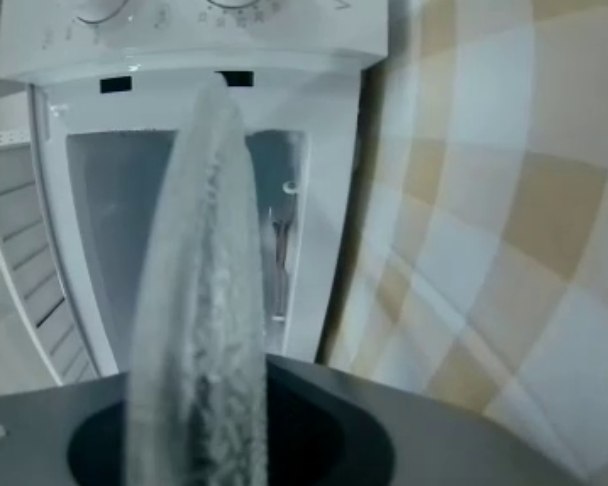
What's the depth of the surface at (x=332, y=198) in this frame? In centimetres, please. 17.7
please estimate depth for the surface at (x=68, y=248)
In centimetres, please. 15.4
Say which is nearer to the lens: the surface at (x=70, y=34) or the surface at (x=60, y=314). surface at (x=70, y=34)
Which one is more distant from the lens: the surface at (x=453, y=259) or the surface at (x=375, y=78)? surface at (x=375, y=78)
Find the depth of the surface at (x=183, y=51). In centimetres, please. 10.6
